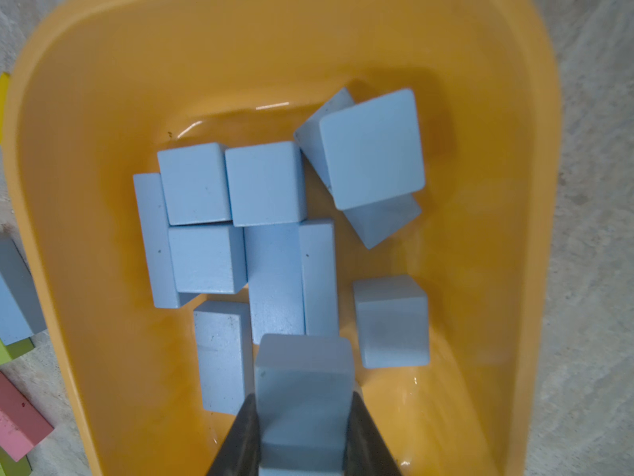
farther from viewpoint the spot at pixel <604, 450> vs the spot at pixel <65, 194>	the spot at pixel <604, 450>
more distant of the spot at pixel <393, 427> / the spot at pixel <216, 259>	the spot at pixel <393, 427>
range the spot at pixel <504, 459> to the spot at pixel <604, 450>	13 cm
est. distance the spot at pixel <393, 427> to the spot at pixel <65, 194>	20 cm
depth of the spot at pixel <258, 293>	13 cm
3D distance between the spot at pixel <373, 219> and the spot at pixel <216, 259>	7 cm
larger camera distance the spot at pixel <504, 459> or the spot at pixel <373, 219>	the spot at pixel <373, 219>
